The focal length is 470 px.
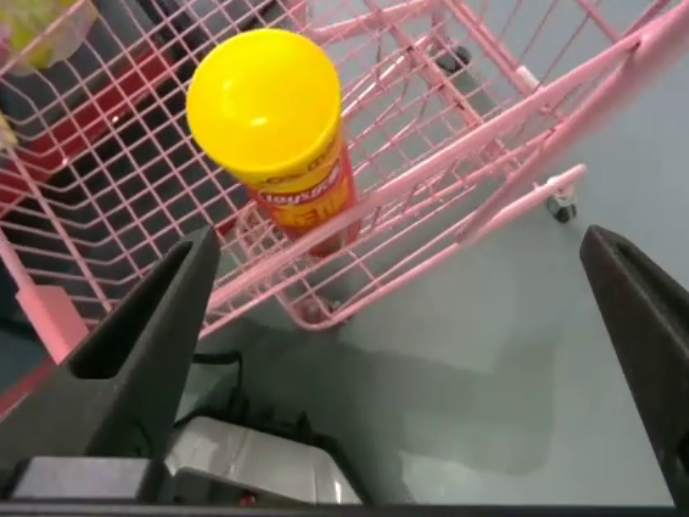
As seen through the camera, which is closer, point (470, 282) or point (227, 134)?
point (227, 134)

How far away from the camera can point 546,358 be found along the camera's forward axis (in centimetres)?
93.5

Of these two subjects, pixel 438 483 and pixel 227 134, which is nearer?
pixel 227 134

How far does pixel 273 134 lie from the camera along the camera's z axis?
22.0 centimetres

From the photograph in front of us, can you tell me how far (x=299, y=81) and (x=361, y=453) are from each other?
88.3 cm

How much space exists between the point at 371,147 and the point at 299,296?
348mm

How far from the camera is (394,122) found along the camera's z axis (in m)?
1.012

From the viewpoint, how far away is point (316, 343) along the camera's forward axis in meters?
0.978

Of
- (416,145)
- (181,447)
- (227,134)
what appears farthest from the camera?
(416,145)

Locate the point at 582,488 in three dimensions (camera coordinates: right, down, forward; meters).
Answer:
(0.470, 0.457, 0.918)

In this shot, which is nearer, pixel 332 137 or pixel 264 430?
pixel 332 137

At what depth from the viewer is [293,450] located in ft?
2.604

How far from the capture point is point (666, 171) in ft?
3.140

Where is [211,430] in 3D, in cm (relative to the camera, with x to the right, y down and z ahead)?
(-22.4, 29.2, 80.9)

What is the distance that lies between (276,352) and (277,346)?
12 millimetres

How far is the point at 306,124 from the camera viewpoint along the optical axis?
0.220 metres

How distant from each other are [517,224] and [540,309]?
177mm

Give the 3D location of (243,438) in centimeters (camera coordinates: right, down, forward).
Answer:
(-17.0, 30.5, 80.3)

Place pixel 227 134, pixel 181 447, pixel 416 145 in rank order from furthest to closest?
pixel 416 145, pixel 181 447, pixel 227 134

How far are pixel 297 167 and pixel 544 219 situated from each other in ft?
2.757

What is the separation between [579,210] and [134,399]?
3.436ft

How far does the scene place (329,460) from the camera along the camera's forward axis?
2.577 feet

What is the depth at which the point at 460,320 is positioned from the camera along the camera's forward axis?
956mm
